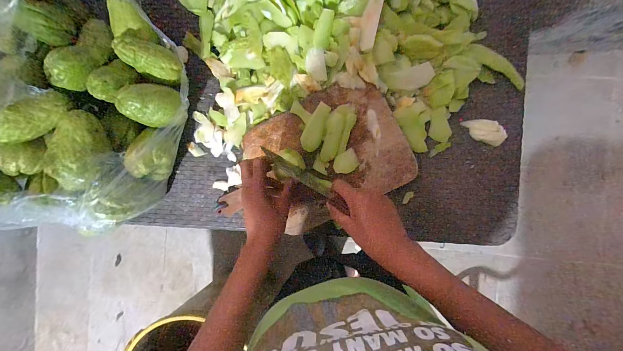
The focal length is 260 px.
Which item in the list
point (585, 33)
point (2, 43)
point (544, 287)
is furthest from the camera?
point (544, 287)

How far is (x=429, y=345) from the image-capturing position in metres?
0.17

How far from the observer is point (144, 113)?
18.52 inches

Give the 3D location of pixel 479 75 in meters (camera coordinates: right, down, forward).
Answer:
(0.312, -0.185, 0.488)

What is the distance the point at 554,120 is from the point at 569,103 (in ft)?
0.33

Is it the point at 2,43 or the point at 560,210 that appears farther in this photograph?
the point at 560,210

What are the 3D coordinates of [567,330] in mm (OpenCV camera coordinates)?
(1123, 679, 1153)

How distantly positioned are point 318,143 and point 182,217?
13.67 inches

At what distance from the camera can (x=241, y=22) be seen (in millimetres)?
526

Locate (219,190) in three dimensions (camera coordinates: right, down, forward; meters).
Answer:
(-0.197, 0.032, 0.561)

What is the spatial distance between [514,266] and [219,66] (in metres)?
1.47

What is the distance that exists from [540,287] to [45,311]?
8.231 feet

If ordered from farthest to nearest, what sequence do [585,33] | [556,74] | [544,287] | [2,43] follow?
[544,287] → [556,74] → [585,33] → [2,43]

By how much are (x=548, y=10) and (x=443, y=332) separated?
142.9 centimetres

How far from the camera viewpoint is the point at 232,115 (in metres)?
0.55

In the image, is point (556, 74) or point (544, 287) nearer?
point (556, 74)

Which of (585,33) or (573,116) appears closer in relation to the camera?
(585,33)

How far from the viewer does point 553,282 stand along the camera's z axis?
4.045 ft

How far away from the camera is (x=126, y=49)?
464 millimetres

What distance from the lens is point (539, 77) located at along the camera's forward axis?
1.19 metres

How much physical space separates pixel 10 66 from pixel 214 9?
1.160 ft

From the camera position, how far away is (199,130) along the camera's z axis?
1.846 feet

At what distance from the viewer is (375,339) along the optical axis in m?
0.18
